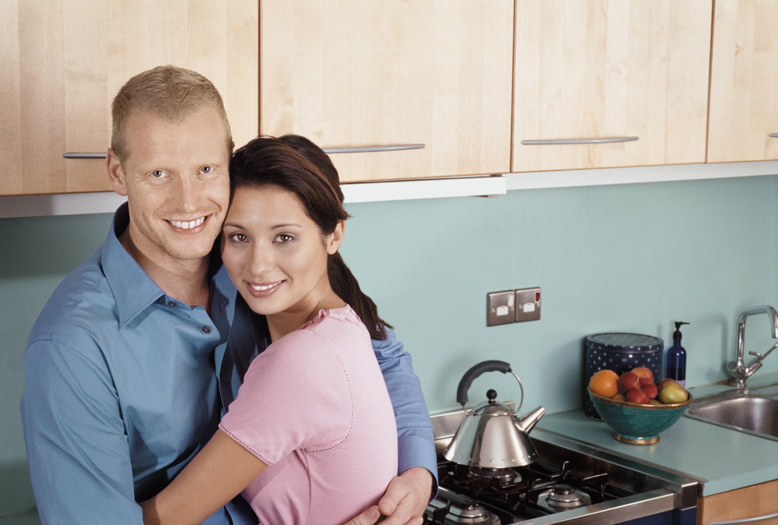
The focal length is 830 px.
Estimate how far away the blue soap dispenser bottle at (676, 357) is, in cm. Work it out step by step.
Edge pixels: (679, 321), (675, 380)
Physical size: about 18.6 cm
Size in pixels = sqrt((679 - 675)^2 + (380 - 321)^2) = 59 px
Depth = focal length * physical size / size in pixels = 830 * 18.6 / 59 = 261.7 cm
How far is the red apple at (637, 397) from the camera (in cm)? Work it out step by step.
Edge pixels: (625, 394), (649, 398)
Physical size: about 6.4 cm
Size in pixels = sqrt((649 - 625)^2 + (398 - 394)^2) = 24 px
Depth = focal length * physical size / size in pixels = 830 * 6.4 / 24 = 221.3 cm
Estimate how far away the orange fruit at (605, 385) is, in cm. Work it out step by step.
Edge pixels: (589, 383), (617, 383)
Physical size: about 7.8 cm
Size in pixels = 617 - 589 = 28 px
Depth = focal length * physical size / size in pixels = 830 * 7.8 / 28 = 231.2 cm
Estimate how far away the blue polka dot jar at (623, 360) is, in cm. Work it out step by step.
Edge pixels: (600, 332), (600, 419)
Physical size: about 25.8 cm
Size in pixels = 419 - 332 = 87 px
Depth = focal length * physical size / size in pixels = 830 * 25.8 / 87 = 246.1 cm
